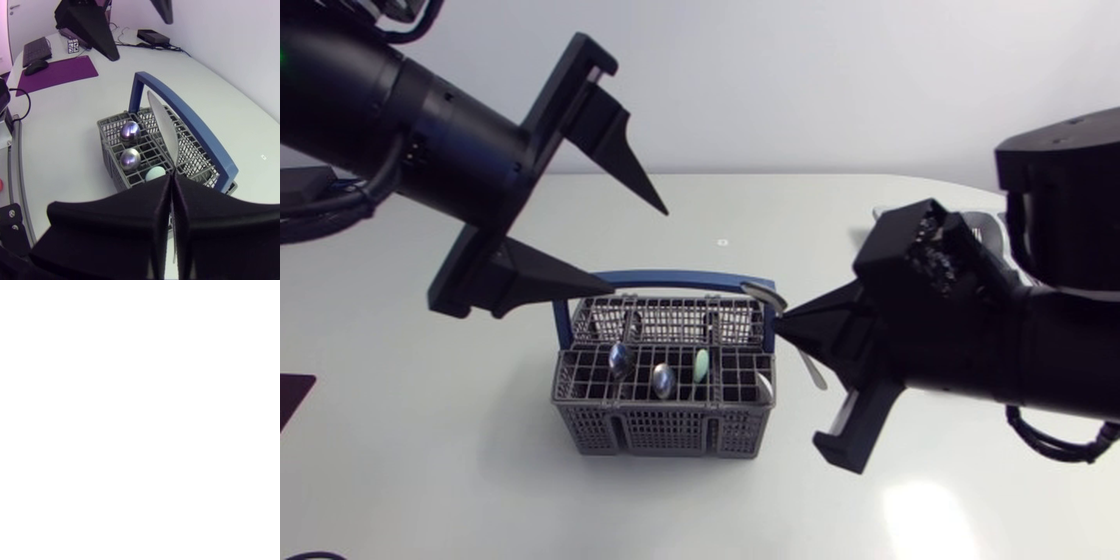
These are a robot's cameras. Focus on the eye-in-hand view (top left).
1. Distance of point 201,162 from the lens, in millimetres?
270
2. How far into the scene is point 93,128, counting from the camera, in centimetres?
46.6
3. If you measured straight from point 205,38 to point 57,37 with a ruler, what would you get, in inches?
40.4
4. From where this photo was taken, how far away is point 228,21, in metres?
0.629
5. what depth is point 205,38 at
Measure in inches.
31.4
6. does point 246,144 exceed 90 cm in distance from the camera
No.
